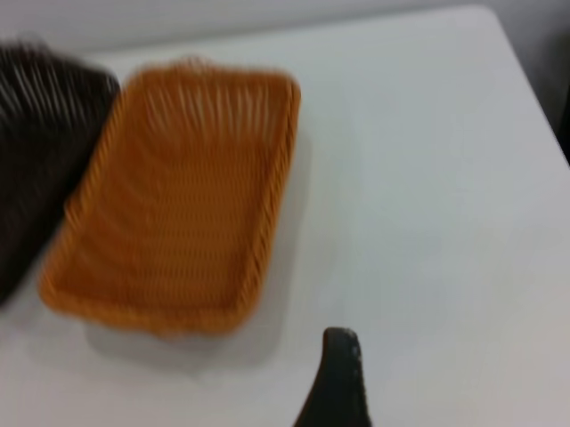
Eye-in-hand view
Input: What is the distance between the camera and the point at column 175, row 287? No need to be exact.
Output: 55 centimeters.
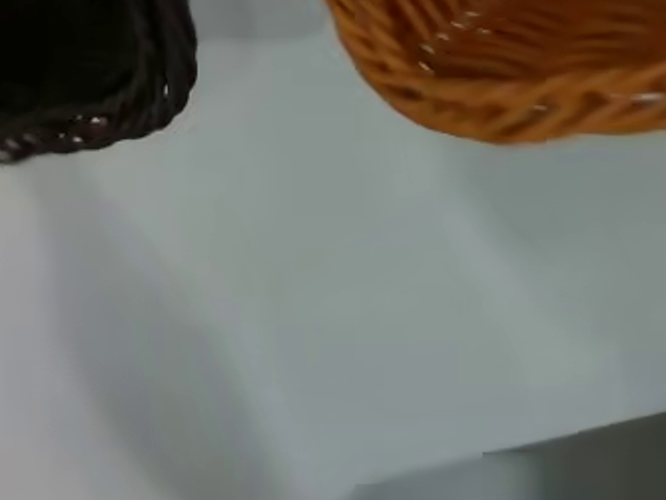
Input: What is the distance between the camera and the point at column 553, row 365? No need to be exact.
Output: 48 centimeters.
